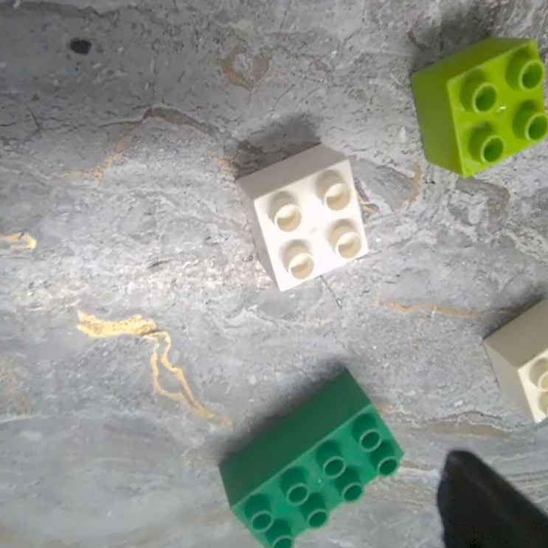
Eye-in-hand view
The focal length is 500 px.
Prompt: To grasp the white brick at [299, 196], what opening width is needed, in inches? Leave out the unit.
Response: 1.3

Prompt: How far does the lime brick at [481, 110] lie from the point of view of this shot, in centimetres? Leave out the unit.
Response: 15.0

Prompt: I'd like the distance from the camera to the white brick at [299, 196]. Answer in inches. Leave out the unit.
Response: 5.9

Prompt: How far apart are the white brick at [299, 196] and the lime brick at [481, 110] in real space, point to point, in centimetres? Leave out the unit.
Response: 6.0

